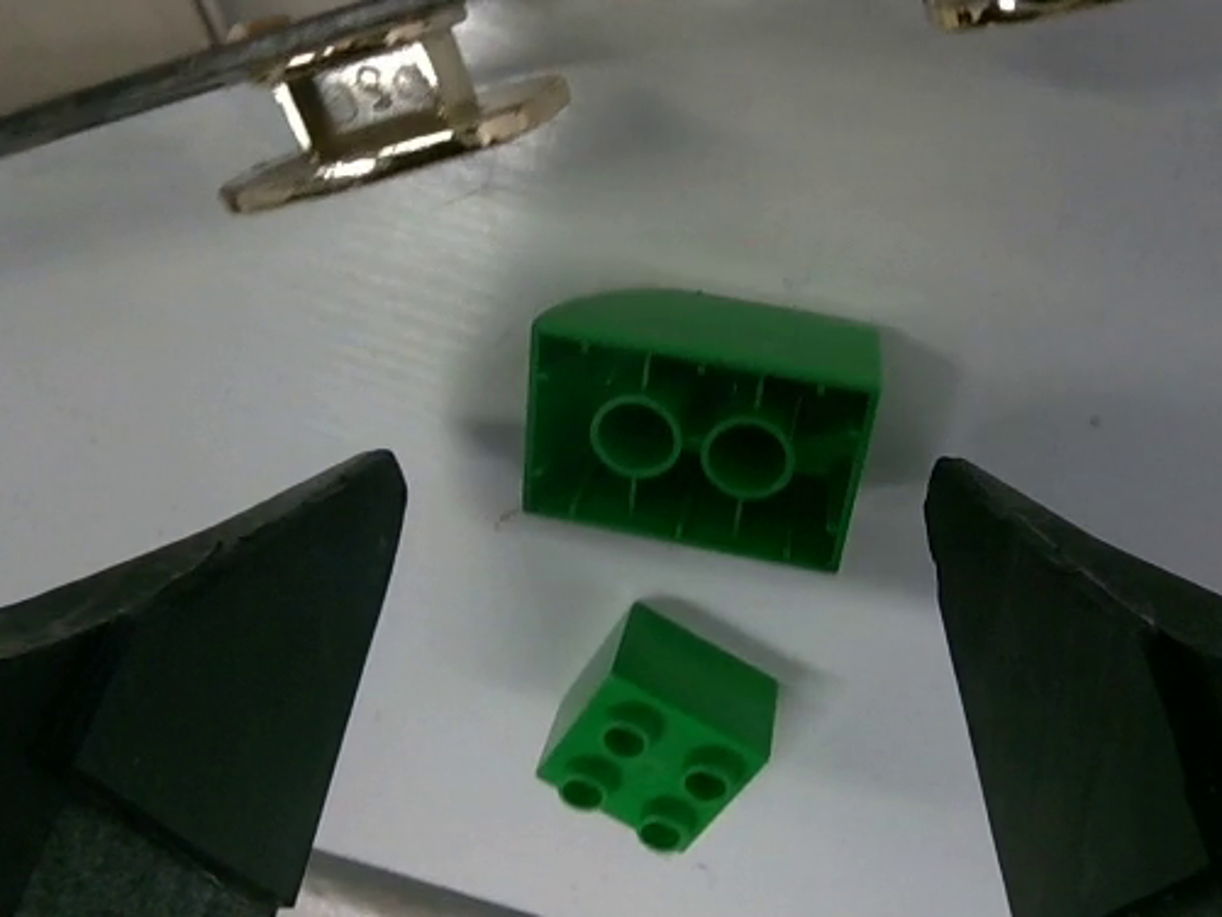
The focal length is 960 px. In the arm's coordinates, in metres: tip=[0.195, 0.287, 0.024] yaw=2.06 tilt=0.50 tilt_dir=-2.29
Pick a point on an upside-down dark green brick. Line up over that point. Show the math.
Upside-down dark green brick: at (703, 425)
Spot straight below the gripper: (661, 479)
Offset right in the picture ≈ 0.008 m
Offset up in the picture ≈ 0.014 m
Picture right, in the arm's axes = (cos(yaw), sin(yaw)) = (cos(2.06), sin(2.06)) = (-0.470, 0.883)
Picture up, in the arm's axes = (-sin(yaw), cos(yaw)) = (-0.883, -0.470)
Move = offset right · picture right + offset up · picture up = 0.008 · (-0.470, 0.883) + 0.014 · (-0.883, -0.470) = (-0.016, 0.000) m
New position = tip + move = (0.195, 0.287) + (-0.016, 0.000) = (0.179, 0.287) m
Distance to move = √((-0.016)² + 0.000²) = 0.016 m
Already lined up (within 0.02 m)? 0.016 < 0.02, so yes
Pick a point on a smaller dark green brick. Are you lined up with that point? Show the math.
Smaller dark green brick: at (659, 725)
Spot straight below the gripper: (661, 479)
Offset right in the picture ≈ -0.001 m
Offset up in the picture ≈ -0.046 m
Picture right, in the arm's axes = (cos(yaw), sin(yaw)) = (cos(2.06), sin(2.06)) = (-0.470, 0.883)
Picture up, in the arm's axes = (-sin(yaw), cos(yaw)) = (-0.883, -0.470)
Move = offset right · picture right + offset up · picture up = -0.001 · (-0.470, 0.883) + (-0.046) · (-0.883, -0.470) = (0.041, 0.021) m
New position = tip + move = (0.195, 0.287) + (0.041, 0.021) = (0.236, 0.308) m
Distance to move = √(0.041² + 0.021²) = 0.046 m
Lined up (within 0.02 m)? 0.046 ≥ 0.02, so no
